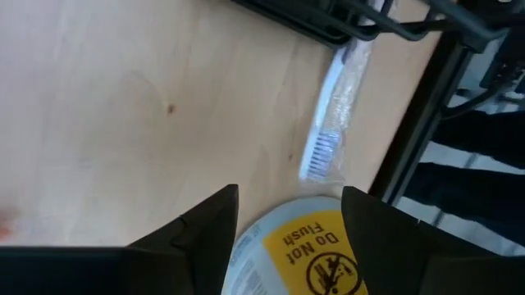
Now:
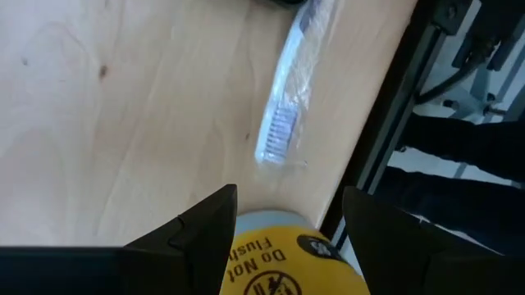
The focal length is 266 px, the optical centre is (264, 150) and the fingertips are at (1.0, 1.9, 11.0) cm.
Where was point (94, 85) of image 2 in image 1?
[163, 120]
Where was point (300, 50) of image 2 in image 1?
[341, 81]
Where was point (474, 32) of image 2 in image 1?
[502, 56]
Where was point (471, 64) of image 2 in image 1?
[499, 86]
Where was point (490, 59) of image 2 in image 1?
[519, 82]
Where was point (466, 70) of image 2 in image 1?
[494, 91]
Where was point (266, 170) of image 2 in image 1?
[309, 186]
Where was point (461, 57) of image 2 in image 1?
[489, 78]
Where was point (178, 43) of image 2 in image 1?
[232, 81]
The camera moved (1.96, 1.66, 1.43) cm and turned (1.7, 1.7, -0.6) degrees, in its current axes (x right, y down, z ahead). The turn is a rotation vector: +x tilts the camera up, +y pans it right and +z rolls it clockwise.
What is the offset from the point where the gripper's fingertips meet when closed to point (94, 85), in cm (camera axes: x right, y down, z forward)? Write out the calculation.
Match in image 1: (163, 120)
Lens distortion: small
Corrected for the turn = (163, 120) rotated by (-1.7, -1.7, 0.6) degrees = (154, 127)
Disparity in x = 154 - 94 = 60 px
Pixels from centre = 154 - 264 = -110 px
Depth = (focal length × move right - pixels from centre × move ahead) / disparity = (266 × 1.96 - (-110) × 1.43) / 60 = (521.36 - (-157.3)) / 60 = 678.66 / 60 = 11.3 cm
Right of the camera = (x - centre x) × depth / focal length = (94 - 264) × 11.3 / 266 = -7.2 cm
Down from the camera = (y - centre y) × depth / focal length = (85 - 150) × 11.3 / 266 = -2.8 cm
From the fingertips = (right, down, depth) - fingertips = (-7.2, -2.8, 11.3) - (1.0, 1.9, 11.0) = (-8.2, -4.7, 0.3) cm
Between the fingers? no
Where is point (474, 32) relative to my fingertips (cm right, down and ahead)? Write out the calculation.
Match in image 1: (502, 56)
Lens distortion: small
Corrected for the turn = (502, 56) rotated by (-1.7, -1.7, 0.6) degrees = (487, 69)
Disparity in y = 69 - 32 = 37 px
Pixels from centre = 69 - 150 = -81 px
Depth = (focal length × move down - pixels from centre × move ahead) / disparity = (266 × 1.66 - (-81) × 1.43) / 37 = (441.56 - (-115.83)) / 37 = 557.39 / 37 = 15.1 cm
Right of the camera ≈ 12.1 cm
Down from the camera ≈ -6.8 cm
From the fingertips = (right, down, depth) - fingertips = (12.1, -6.8, 15.1) - (1.0, 1.9, 11.0) = (11.1, -8.7, 4.1) cm
Between the fingers? no
